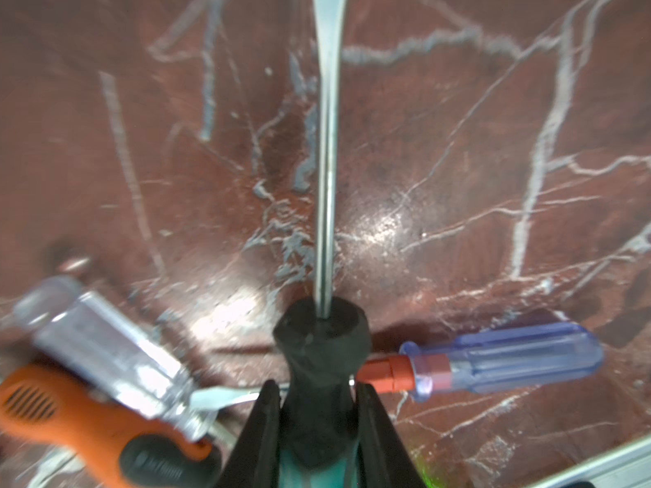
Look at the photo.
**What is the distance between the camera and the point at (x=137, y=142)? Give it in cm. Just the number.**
8.0

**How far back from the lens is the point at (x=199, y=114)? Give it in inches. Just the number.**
3.1

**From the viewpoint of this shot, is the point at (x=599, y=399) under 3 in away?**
no

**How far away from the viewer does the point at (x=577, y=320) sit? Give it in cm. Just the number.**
12.8

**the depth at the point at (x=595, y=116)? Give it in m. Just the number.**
0.092

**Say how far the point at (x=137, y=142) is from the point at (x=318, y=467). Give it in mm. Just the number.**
95

